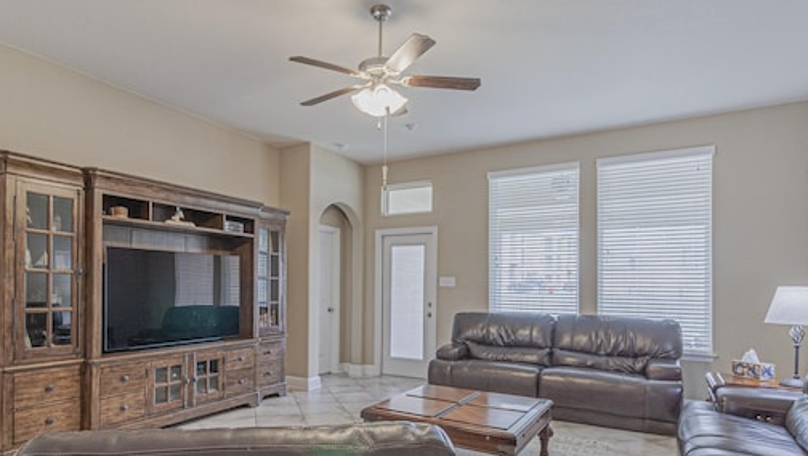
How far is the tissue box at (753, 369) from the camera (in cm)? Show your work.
Opposite edges: (732, 368), (775, 372)
Real size ~ 33.5 cm
Size in pixels = sqrt((775 - 732)**2 + (372 - 368)**2) = 43 px
Focal length ~ 490 px
Depth = focal length * real size / size in pixels = 490 * 33.5 / 43 = 381.7 cm
